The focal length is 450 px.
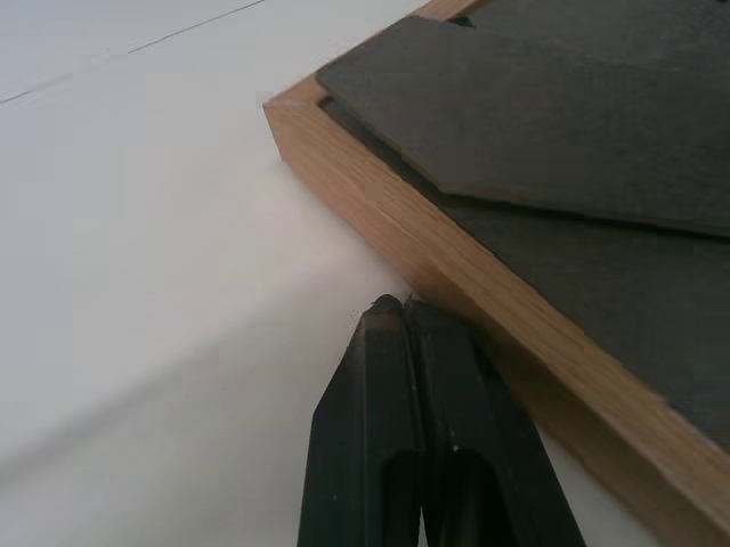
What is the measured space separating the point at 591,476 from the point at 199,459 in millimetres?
77

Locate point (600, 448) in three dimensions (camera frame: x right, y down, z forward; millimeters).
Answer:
(38, 28, 71)

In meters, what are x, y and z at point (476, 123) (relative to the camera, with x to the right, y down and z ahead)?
(0.023, -0.031, 0.092)

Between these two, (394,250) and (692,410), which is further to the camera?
(394,250)

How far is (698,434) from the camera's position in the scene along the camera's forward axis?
0.208 ft

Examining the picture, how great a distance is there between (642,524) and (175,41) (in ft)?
0.691

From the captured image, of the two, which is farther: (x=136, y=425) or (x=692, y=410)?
(x=136, y=425)

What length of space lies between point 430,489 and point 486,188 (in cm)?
5.4

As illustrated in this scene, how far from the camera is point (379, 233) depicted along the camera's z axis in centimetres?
9.5

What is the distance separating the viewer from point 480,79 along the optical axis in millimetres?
98

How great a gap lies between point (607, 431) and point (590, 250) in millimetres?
31

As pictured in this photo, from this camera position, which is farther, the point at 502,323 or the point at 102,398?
the point at 102,398

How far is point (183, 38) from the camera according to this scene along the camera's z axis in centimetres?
17.8

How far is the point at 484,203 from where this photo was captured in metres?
0.086

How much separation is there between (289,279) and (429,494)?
6.5cm

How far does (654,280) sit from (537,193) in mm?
25

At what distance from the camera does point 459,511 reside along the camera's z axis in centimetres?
5.9

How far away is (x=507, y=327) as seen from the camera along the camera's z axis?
0.073 meters

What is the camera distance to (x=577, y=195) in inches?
3.27

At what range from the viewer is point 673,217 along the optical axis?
3.16 inches

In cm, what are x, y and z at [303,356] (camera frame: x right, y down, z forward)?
(-1.4, 1.8, 10.2)
